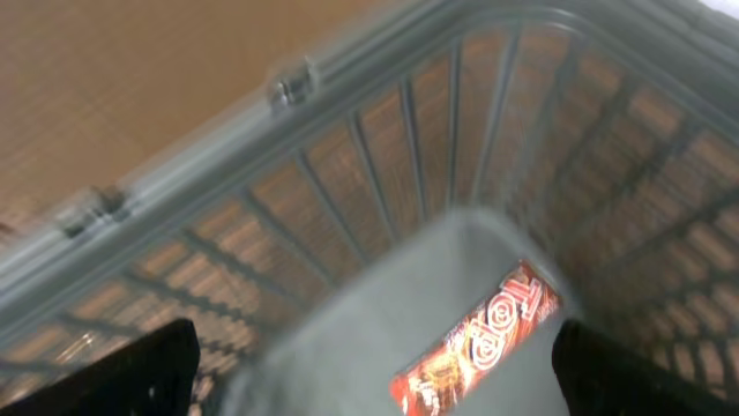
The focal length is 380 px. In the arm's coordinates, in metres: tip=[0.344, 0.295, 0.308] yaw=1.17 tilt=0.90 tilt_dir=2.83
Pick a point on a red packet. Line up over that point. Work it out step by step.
Red packet: pixel (430, 387)
Going straight down, the gripper lands at: (405, 373)
Offset right in the image ≈ 0.023 m
Offset up in the image ≈ -0.012 m
Image right, in the arm's axes = (cos(yaw), sin(yaw)) = (cos(1.17), sin(1.17)) = (0.390, 0.921)
Image up, in the arm's axes = (-sin(yaw), cos(yaw)) = (-0.921, 0.390)
Move = offset right × image right + offset up × image up = 0.023 × (0.390, 0.921) + (-0.012) × (-0.921, 0.390) = (0.020, 0.017) m
Goal = tip + move = (0.344, 0.295) + (0.020, 0.017) = (0.364, 0.312) m
Distance to move = √(0.020² + 0.017²) = 0.026 m
Lined up before moving (within 0.02 m)? 0.026 ≥ 0.02, so no
